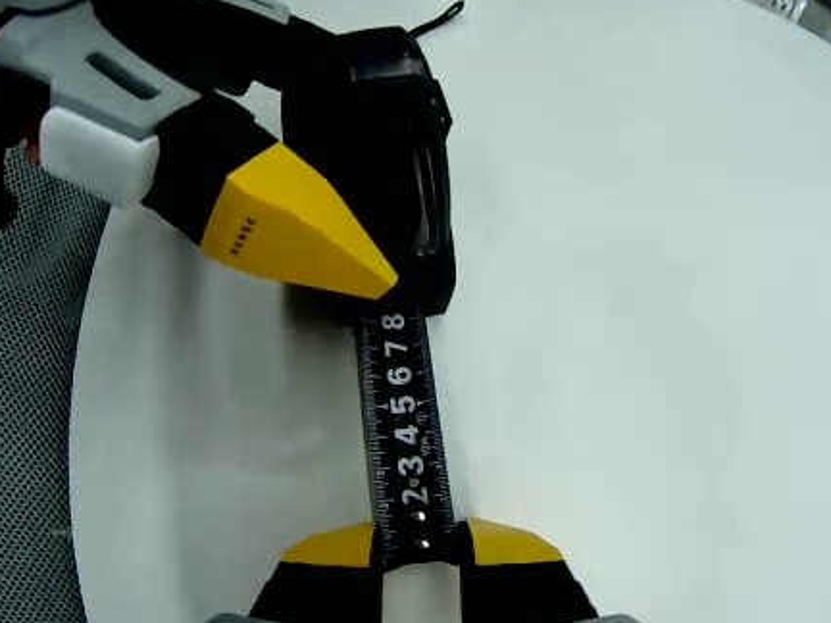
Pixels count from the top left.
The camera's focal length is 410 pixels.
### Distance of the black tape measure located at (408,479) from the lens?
Somewhere near 5 in.

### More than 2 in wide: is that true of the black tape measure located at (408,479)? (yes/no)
no

